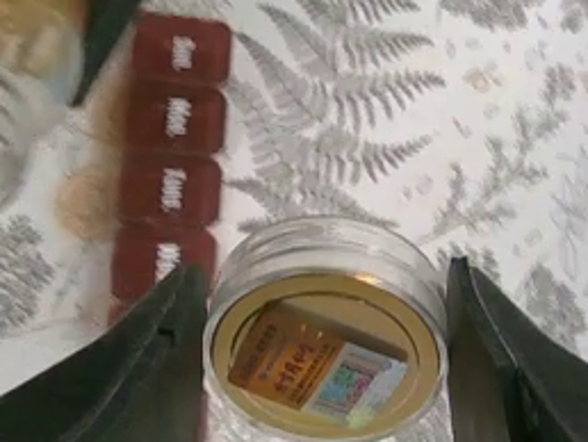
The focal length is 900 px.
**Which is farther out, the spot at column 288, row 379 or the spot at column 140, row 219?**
The spot at column 140, row 219

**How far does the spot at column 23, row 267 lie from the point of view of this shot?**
35.1 cm

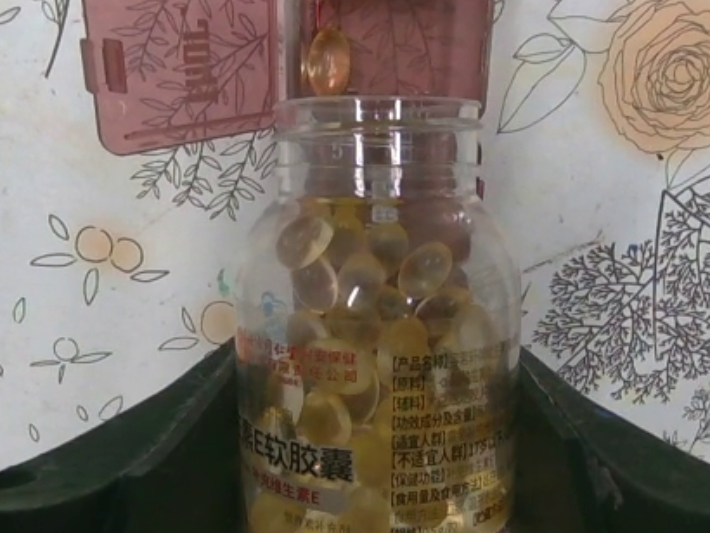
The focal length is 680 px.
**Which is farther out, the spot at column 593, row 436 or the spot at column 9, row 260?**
The spot at column 9, row 260

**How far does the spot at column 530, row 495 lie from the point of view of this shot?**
10.9 cm

